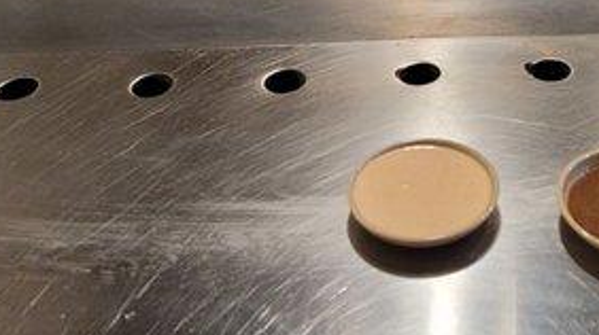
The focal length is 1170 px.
**How long is the ginger dipping sauce located at (423, 194) at its longest point?**
around 10.1 cm

